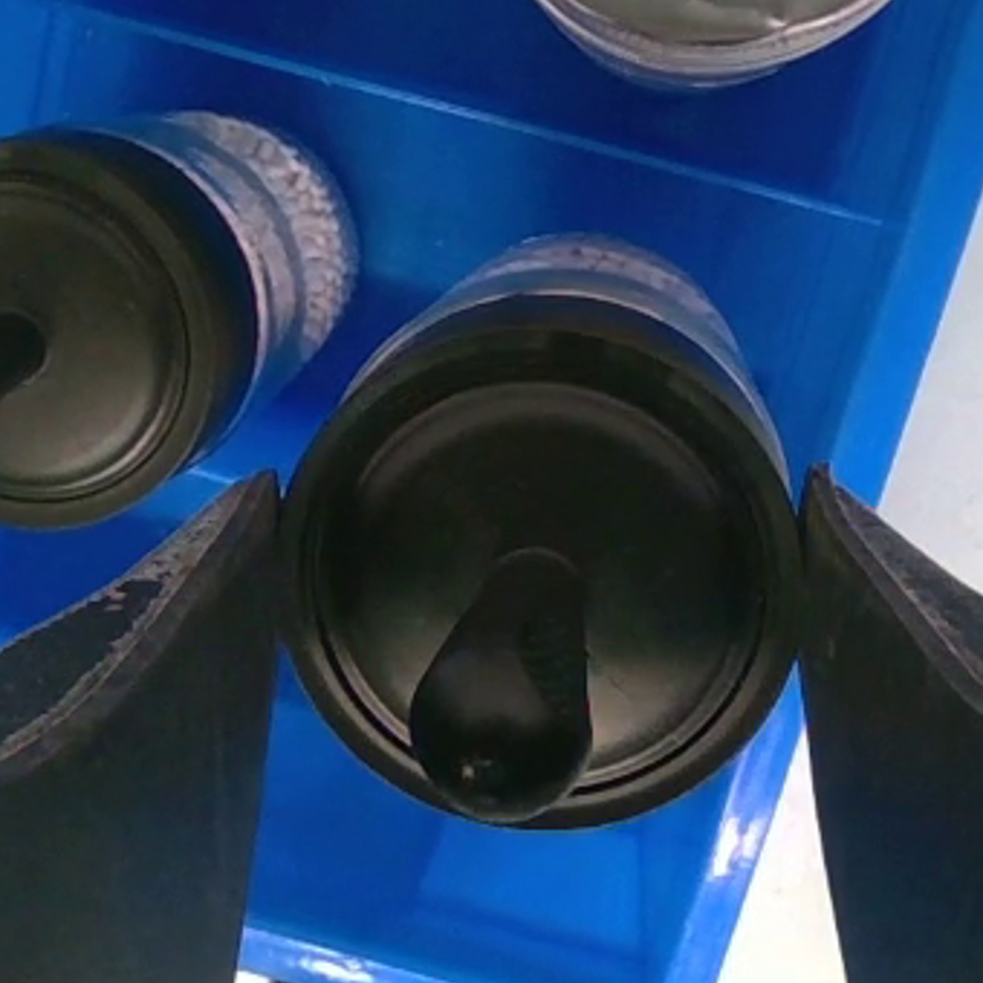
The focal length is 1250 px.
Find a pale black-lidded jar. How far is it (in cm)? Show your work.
Position in the image: (41, 365)
Endpoints: (73, 129), (111, 511)
Apparent span = sqrt((111 - 73)^2 + (511 - 129)^2) = 384 px
Actual span: about 6.0 cm
Depth = focal length * actual span / apparent span = 1250 * 6.0 / 384 = 19.5 cm
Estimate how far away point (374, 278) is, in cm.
29.8
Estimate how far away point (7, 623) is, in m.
0.320
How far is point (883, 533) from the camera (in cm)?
12.3
